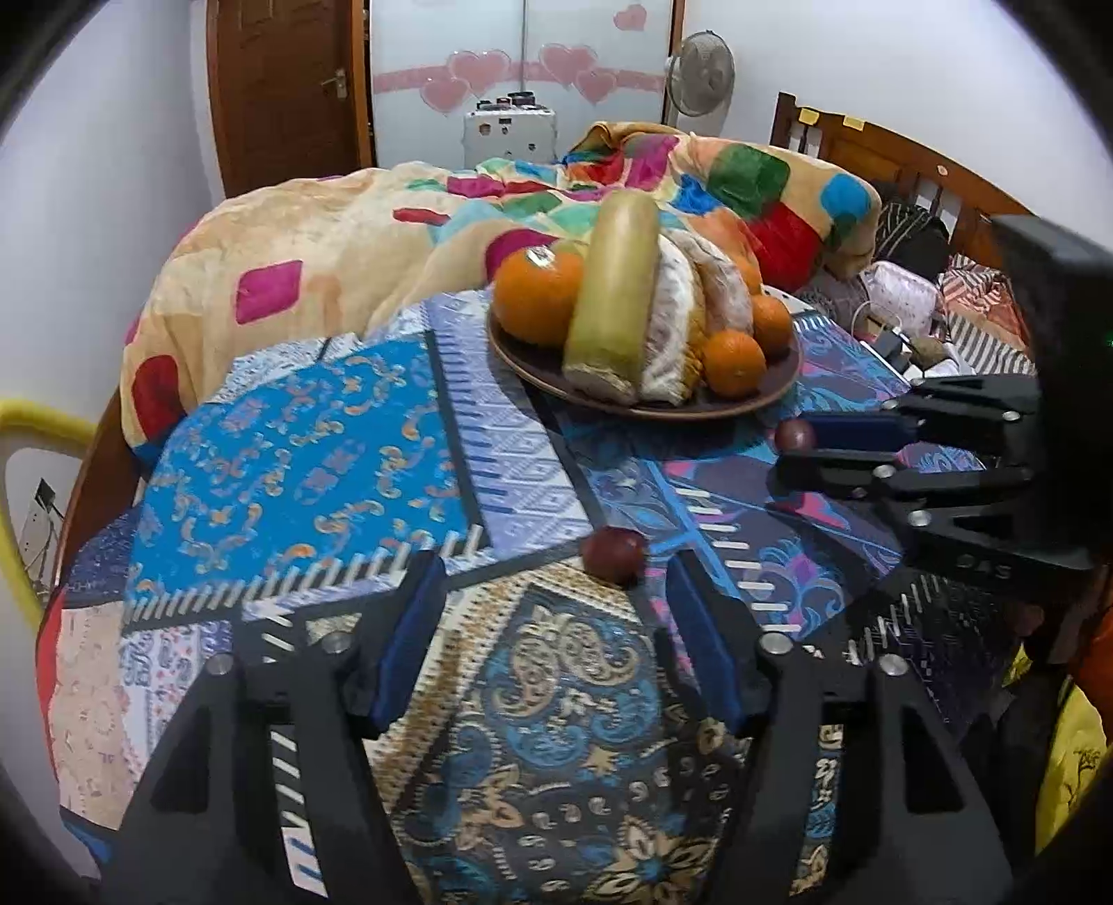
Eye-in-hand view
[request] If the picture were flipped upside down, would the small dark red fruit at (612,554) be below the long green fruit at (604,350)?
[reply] no
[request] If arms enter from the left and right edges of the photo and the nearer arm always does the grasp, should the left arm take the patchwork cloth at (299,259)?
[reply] yes
